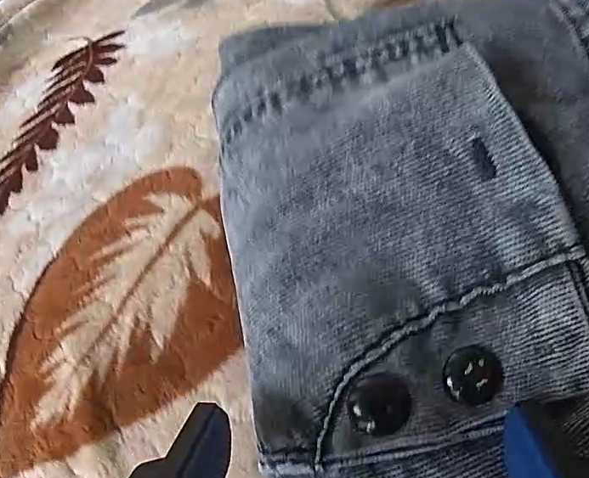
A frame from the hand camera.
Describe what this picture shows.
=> A folded grey denim garment with two dark, shiny buttons lies on a cream fabric printed with brown leaves, with the tips of a gripper at the bottom edge.
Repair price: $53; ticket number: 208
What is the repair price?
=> The repair price is $53.
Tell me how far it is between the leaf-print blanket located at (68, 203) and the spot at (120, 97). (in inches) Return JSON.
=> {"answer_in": 3.2}
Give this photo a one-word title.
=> Denim
